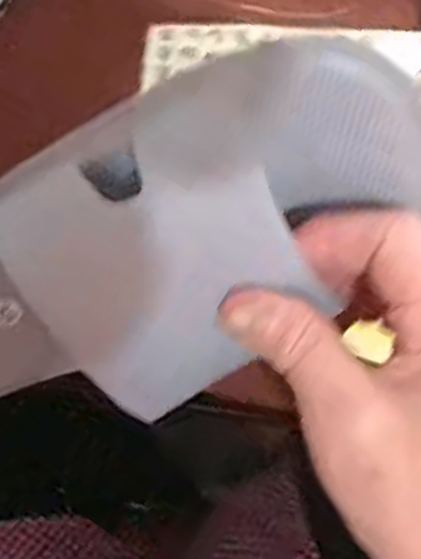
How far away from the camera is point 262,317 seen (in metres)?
0.26

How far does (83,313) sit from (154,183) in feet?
0.15

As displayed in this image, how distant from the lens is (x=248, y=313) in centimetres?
25.7

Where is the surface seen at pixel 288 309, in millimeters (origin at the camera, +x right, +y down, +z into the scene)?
(24, 9, 256)

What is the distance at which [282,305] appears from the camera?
0.26 meters

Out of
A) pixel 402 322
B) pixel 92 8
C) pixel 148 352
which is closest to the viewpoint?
pixel 402 322

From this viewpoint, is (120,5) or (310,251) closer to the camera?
(310,251)

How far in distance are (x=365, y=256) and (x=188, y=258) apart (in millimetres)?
54

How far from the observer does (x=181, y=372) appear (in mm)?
286

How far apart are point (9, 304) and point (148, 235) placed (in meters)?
0.09

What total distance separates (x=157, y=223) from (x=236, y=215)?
0.077 feet

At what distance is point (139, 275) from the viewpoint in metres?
0.25

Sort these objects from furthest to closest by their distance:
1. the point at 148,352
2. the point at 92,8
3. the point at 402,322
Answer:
the point at 92,8 → the point at 148,352 → the point at 402,322

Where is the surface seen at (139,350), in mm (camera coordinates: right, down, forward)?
(-23, 23, 268)

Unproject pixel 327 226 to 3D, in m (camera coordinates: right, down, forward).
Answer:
(0.035, -0.016, 0.255)

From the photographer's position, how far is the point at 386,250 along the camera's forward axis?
0.25 m

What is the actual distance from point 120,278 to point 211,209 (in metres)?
0.03

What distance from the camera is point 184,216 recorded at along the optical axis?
0.24 m

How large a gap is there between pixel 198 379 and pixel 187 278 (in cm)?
5.3

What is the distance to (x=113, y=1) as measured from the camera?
20.32 inches

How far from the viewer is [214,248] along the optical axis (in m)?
0.25
